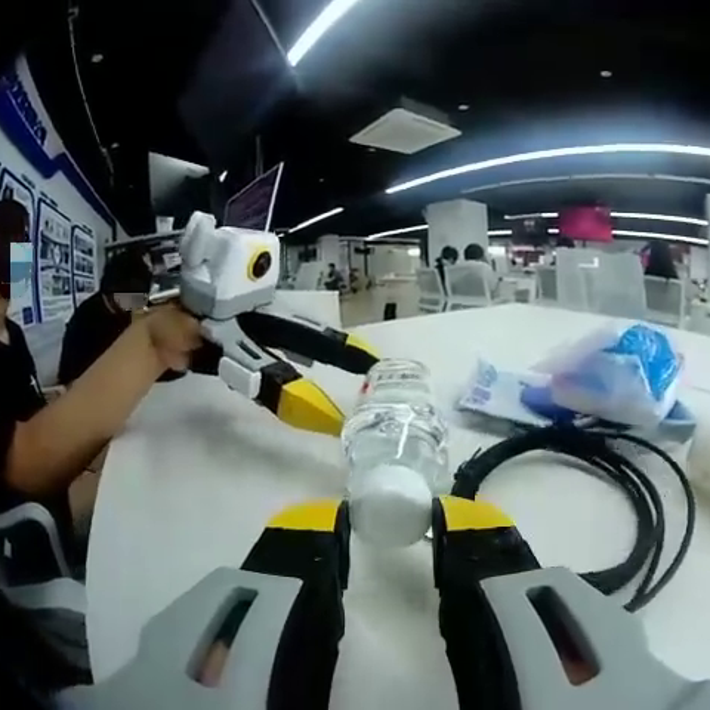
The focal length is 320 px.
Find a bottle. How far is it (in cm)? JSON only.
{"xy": [394, 435], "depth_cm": 14.0}
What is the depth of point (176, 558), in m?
0.113
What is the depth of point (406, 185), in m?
4.631
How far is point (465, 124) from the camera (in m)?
2.766
